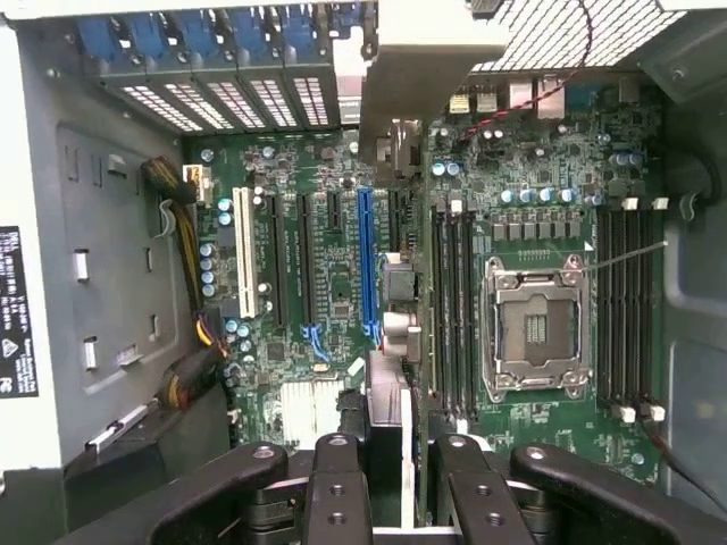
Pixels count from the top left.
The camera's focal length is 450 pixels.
Depth-wise, of the gpu located at 387,396 and the open processor socket located at 533,329, the nearer is the gpu.
The spot at pixel 514,387 appears at a camera distance of 12.3 inches.
The distance of the spot at pixel 356,519 from the spot at pixel 669,87 is about 11.4 inches.
